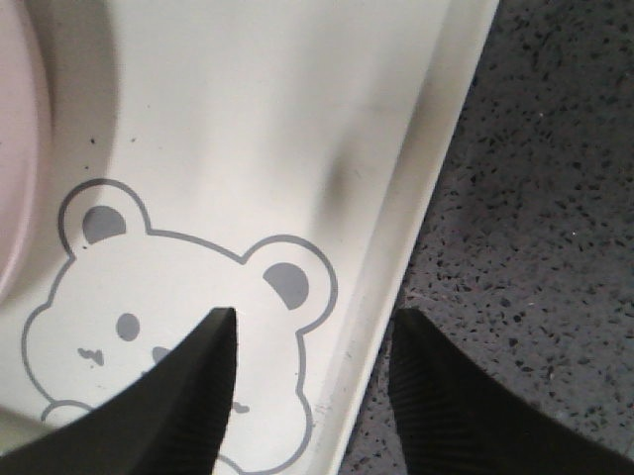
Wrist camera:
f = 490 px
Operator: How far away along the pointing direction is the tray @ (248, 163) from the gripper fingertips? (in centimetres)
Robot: 6.0
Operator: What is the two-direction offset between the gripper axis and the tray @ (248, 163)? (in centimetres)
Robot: 2.2 to the left and 2.9 up
